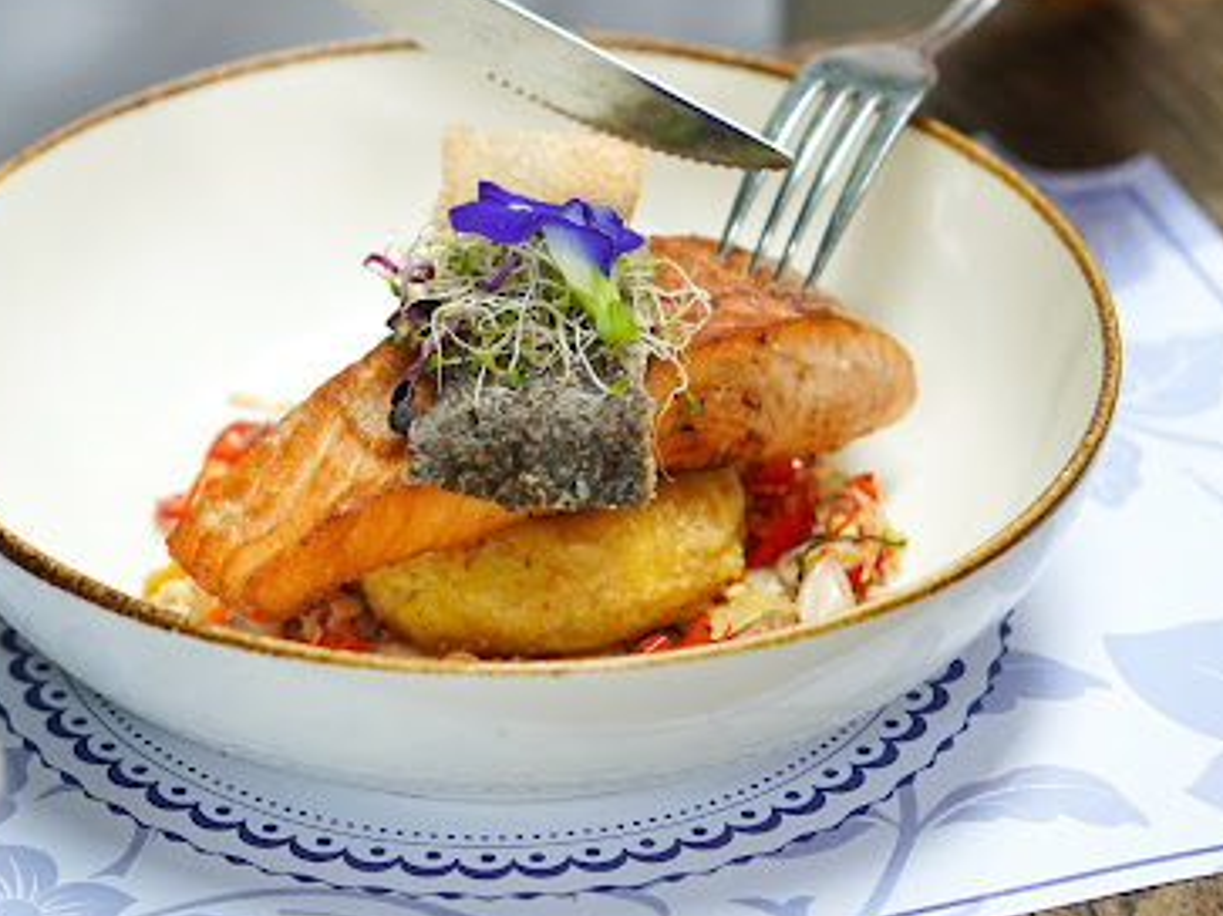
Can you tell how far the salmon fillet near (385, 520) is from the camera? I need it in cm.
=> 56.5 centimetres
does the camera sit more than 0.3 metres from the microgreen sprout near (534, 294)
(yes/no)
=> Yes
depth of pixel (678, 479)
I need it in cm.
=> 59.1 centimetres
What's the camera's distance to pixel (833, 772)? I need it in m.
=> 0.552 metres
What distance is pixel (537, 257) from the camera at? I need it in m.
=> 0.581 metres
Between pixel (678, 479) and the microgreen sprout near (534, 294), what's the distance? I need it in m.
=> 0.045 metres
